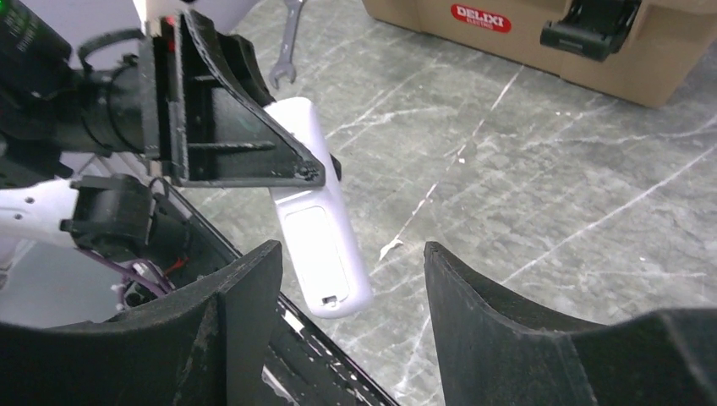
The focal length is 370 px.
i need the depth for the spot at (496, 268)
Tell me briefly. -> Approximately 378 mm.
Next: the spot at (237, 293) or the spot at (50, 260), which is closer to the camera? Tell me briefly. -> Going with the spot at (237, 293).
I want to know how far the spot at (645, 25) is from the spot at (496, 268). Tell me briefly. -> The distance is about 249 mm.
Is the spot at (602, 25) out past 600 mm from the camera? -> no
What's the camera depth reading for the spot at (541, 299)? Tell me briefly. -> 356 mm or so.
Do you think the spot at (645, 25) or the spot at (353, 119) is closer to the camera? Tell me briefly. -> The spot at (645, 25) sits closer.
How far is it from the spot at (602, 25) over to the spot at (50, 260)? Tell me briefly. -> It's about 798 mm.
Estimate, in the real 3D scene, the distance from the spot at (237, 293) to the spot at (541, 299). Tell me briefly. -> The distance is about 338 mm.
